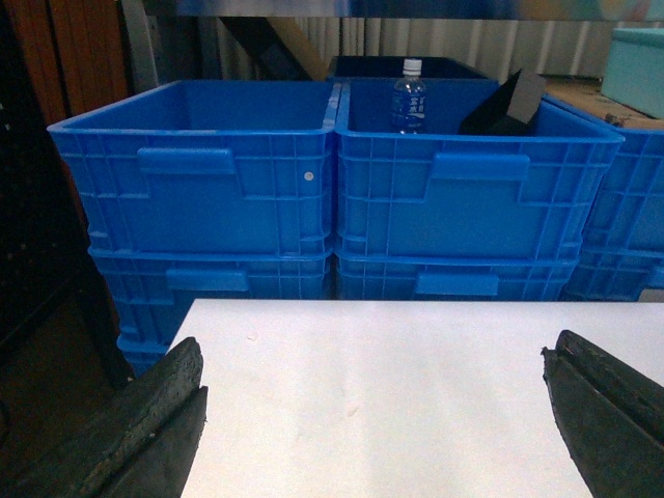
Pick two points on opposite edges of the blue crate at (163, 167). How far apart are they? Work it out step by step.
True span ≈ 30.1 cm
Edge pixels: (69, 166), (334, 169)
Span in the image = √((334 − 69)² + (169 − 166)²) = 265 px
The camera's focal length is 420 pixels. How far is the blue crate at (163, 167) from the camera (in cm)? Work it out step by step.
Depth = focal length × true span / span in the image = 420 × 30.1 / 265 = 47.7 cm
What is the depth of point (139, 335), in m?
0.605
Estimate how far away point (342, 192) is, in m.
0.500
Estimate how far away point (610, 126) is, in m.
0.502
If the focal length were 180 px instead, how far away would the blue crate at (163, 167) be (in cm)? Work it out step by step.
Depth = focal length × true span / span in the image = 180 × 30.1 / 265 = 20.4 cm
